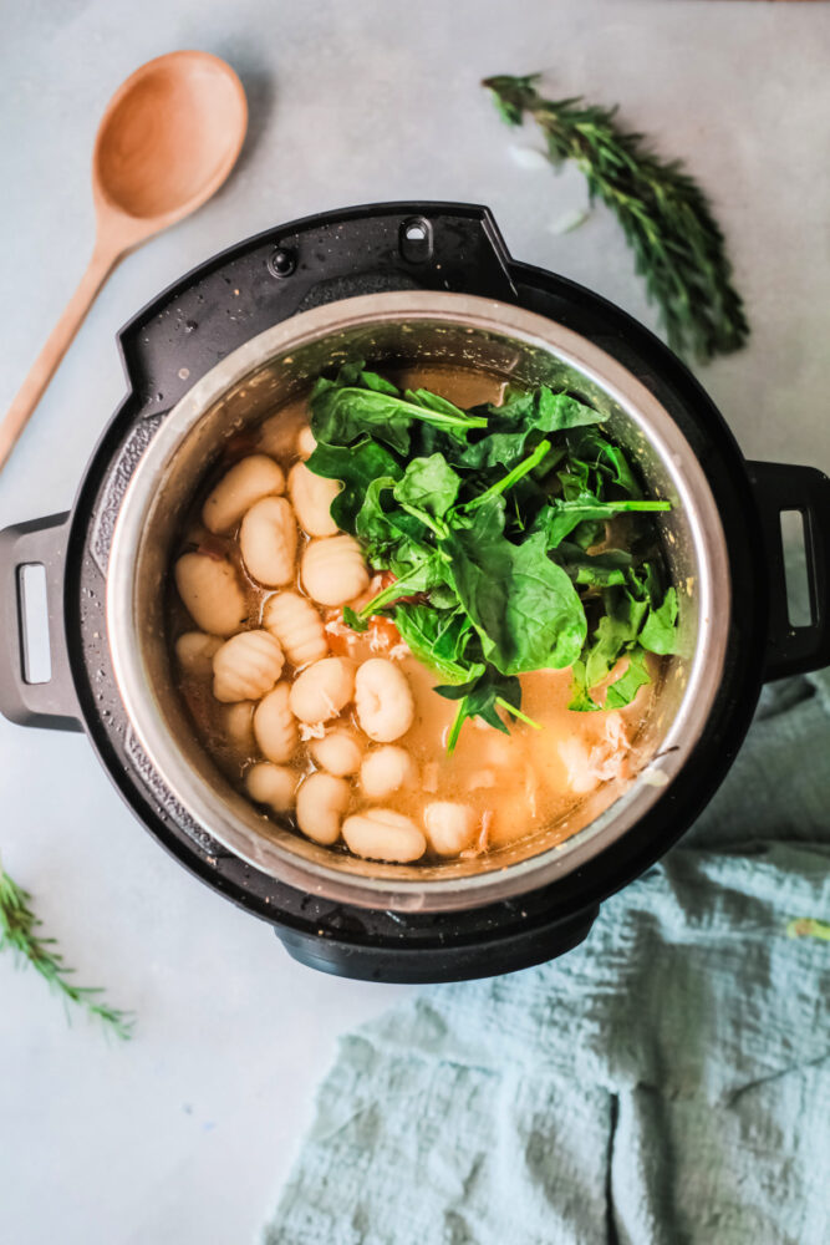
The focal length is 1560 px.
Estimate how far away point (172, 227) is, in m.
0.72
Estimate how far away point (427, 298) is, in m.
0.59
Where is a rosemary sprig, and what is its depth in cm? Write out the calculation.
Position in the image: (642, 213)
Edges: (533, 74), (744, 342)
Size in the image = sqrt((744 - 533)^2 + (342 - 74)^2) = 341 px
True size: about 15.8 cm
Depth = focal length * true size / size in the image = 1560 * 15.8 / 341 = 72.3 cm
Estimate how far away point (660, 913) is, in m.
0.71
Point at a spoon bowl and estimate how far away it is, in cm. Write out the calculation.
Position in the image: (169, 138)
Edges: (120, 212), (220, 60)
Size in the image = sqrt((220 - 120)^2 + (212 - 60)^2) = 182 px
True size: about 8.3 cm
Depth = focal length * true size / size in the image = 1560 * 8.3 / 182 = 71.1 cm
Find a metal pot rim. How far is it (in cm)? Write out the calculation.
Position in the image: (699, 660)
Edges: (182, 804), (660, 406)
Size in the image = sqrt((660 - 182)^2 + (804 - 406)^2) = 622 px
True size: about 23.8 cm
Depth = focal length * true size / size in the image = 1560 * 23.8 / 622 = 59.7 cm
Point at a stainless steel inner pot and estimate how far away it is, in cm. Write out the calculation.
Position in the image: (286, 381)
Edges: (117, 660), (709, 496)
Size in the image = sqrt((709 - 117)^2 + (660 - 496)^2) = 614 px
True size: about 23.7 cm
Depth = focal length * true size / size in the image = 1560 * 23.7 / 614 = 60.2 cm
